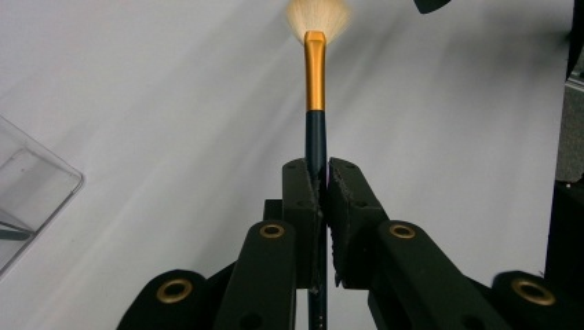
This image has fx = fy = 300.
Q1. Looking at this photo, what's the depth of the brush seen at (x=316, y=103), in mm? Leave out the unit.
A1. 94

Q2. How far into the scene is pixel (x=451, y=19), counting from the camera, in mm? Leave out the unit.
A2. 276

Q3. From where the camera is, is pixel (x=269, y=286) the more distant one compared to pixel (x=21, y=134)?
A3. No.

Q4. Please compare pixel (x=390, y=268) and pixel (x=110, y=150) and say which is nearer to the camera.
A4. pixel (x=390, y=268)

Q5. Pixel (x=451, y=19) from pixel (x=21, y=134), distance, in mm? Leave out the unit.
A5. 367

